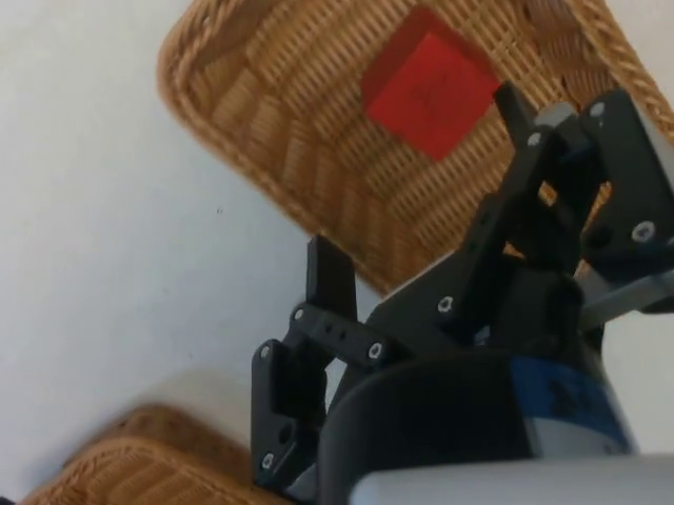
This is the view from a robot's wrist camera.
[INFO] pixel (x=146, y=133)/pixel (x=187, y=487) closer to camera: Pixel (x=146, y=133)
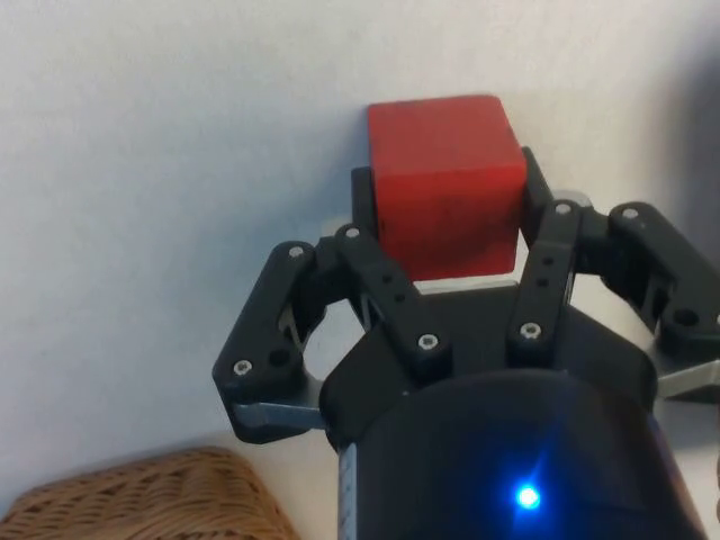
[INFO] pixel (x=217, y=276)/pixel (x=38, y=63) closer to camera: Pixel (x=38, y=63)
